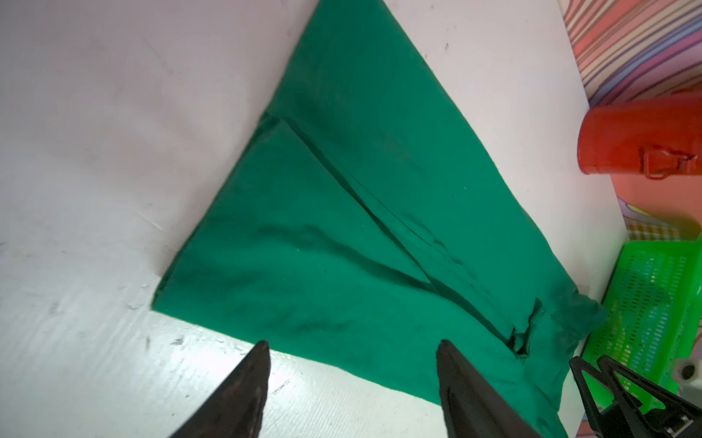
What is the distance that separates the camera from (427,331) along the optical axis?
0.24 metres

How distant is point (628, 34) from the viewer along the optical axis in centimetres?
29.4

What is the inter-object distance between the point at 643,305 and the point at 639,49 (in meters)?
0.41

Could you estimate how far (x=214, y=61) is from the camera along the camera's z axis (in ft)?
0.42

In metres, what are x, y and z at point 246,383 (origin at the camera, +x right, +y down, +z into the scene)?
(-0.032, 0.046, 0.076)

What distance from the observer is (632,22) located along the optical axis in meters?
0.28

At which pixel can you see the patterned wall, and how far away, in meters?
[629, 45], 0.301 meters

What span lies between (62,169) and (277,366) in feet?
0.50

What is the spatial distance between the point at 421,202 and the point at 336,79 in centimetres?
11.2

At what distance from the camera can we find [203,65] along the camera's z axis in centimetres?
12.7

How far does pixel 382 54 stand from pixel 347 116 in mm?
49

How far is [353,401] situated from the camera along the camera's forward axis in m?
0.21

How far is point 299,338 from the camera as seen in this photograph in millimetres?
175

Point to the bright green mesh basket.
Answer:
(648, 304)

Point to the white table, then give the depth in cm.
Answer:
[94, 152], 11.3 cm

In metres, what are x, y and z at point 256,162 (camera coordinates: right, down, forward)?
(-0.055, -0.031, 0.143)

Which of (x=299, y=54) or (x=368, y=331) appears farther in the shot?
(x=368, y=331)

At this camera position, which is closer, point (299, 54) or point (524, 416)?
point (299, 54)

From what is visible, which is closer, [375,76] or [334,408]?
[375,76]

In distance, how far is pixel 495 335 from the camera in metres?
0.30
